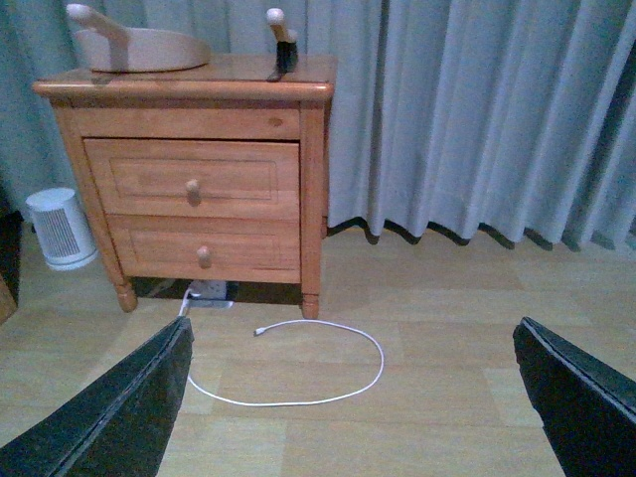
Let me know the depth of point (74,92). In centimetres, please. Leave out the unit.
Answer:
63.5
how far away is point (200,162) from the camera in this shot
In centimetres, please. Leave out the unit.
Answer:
69.6
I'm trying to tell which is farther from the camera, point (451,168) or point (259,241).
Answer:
point (451,168)
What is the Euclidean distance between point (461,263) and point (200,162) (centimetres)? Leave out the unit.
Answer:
75.2
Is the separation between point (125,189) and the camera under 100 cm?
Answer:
yes
